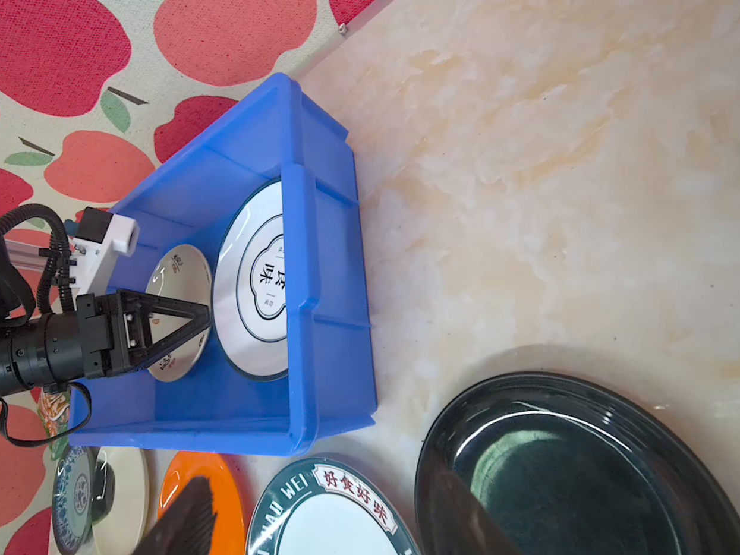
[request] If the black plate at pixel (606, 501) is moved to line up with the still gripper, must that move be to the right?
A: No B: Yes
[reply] A
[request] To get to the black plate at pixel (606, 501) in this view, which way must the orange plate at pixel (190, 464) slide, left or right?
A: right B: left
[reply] A
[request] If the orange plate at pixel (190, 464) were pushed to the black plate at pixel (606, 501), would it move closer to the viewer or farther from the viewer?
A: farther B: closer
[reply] B
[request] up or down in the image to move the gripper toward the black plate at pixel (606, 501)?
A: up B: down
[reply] B
